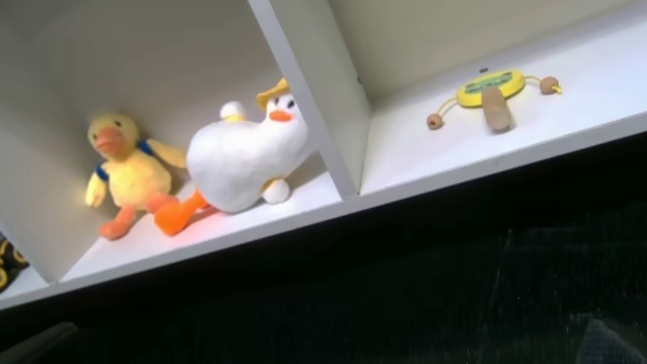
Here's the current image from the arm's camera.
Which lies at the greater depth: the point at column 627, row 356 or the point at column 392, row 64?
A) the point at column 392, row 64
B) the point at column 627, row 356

A

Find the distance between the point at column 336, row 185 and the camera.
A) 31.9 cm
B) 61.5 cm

A

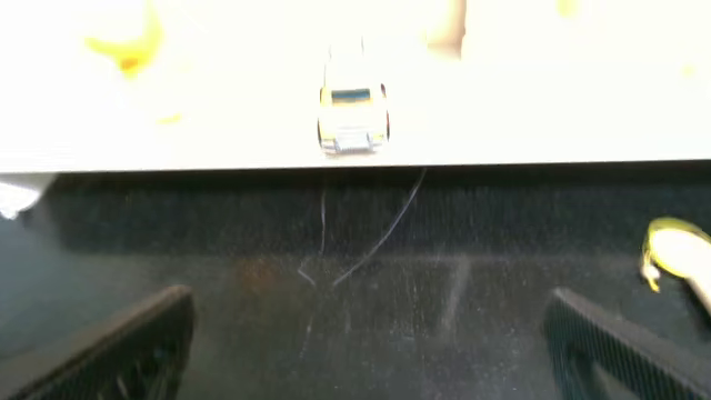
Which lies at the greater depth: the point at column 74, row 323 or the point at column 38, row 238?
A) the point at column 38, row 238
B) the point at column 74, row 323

A

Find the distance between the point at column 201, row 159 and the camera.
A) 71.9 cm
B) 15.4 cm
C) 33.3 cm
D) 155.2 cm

C

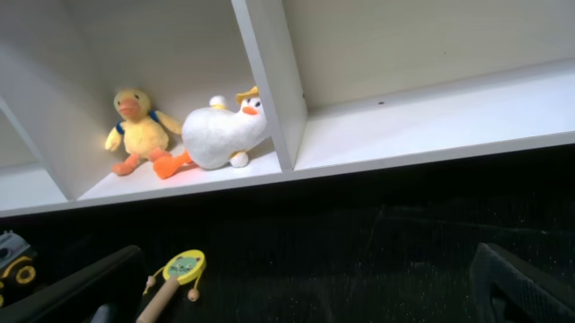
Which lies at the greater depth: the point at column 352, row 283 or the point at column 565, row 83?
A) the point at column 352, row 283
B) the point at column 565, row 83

B

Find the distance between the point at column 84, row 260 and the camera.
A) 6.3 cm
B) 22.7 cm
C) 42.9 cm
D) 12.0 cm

C

